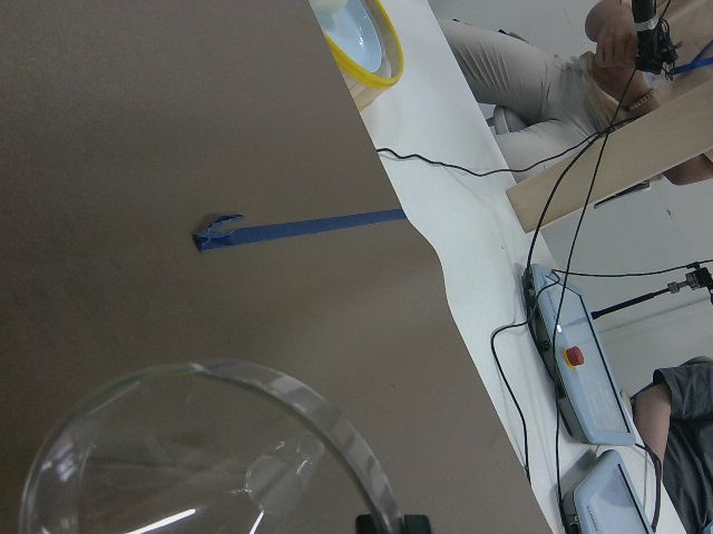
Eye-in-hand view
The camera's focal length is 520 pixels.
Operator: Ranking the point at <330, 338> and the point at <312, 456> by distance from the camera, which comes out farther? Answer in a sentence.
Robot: The point at <330, 338> is the more distant one.
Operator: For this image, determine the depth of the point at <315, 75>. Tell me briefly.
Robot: Maybe 43.4 centimetres.
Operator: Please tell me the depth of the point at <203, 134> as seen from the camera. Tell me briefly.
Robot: Somewhere near 30.8 centimetres.
